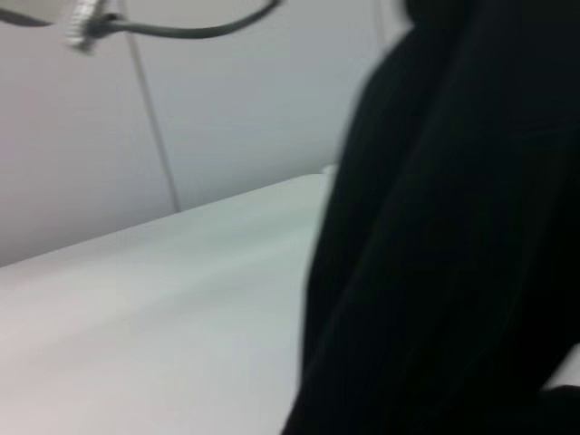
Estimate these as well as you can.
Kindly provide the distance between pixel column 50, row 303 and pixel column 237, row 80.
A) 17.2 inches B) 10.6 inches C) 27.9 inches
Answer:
A)
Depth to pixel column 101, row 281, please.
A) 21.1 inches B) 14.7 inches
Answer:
A)
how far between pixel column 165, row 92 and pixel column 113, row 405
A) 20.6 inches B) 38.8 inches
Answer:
A)
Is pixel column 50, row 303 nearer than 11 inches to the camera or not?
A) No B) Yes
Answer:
A)
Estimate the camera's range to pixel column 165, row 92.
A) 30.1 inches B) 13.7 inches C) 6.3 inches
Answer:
A)
